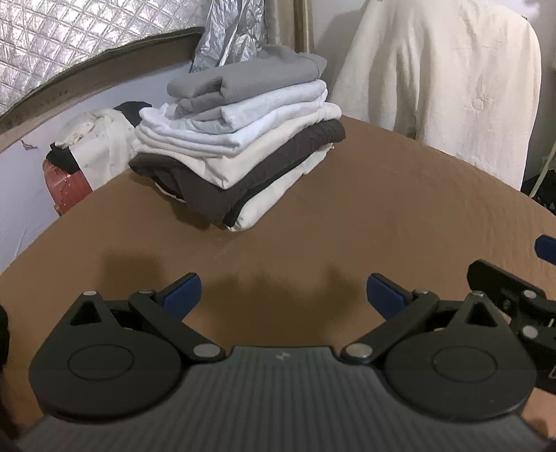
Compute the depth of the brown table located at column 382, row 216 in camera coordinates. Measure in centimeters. 50.9 cm
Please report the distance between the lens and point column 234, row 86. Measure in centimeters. 30.8 cm
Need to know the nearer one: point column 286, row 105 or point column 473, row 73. Point column 286, row 105
